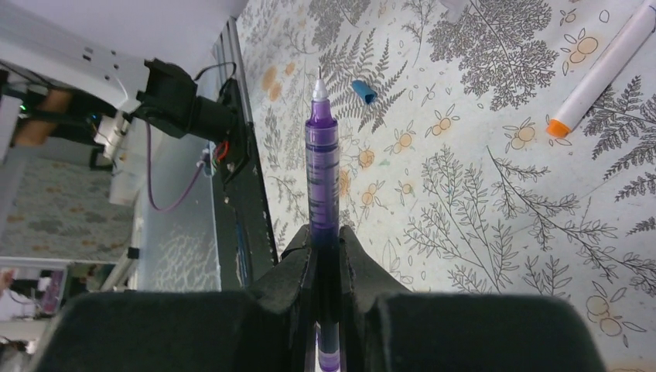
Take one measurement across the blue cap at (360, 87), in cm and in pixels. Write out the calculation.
Physical size ~ 2.9 cm
Edges: (353, 80), (373, 100)
Size in pixels = sqrt((373 - 353)**2 + (100 - 80)**2) = 28 px
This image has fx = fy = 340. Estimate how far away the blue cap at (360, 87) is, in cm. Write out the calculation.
Distance = focal length * physical size / size in pixels = 340 * 2.9 / 28 = 35.2 cm
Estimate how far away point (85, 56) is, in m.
0.387
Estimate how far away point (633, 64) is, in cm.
18.1
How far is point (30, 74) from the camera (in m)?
0.678
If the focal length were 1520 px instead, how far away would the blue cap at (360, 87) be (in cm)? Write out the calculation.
Distance = focal length * physical size / size in pixels = 1520 * 2.9 / 28 = 157.4 cm
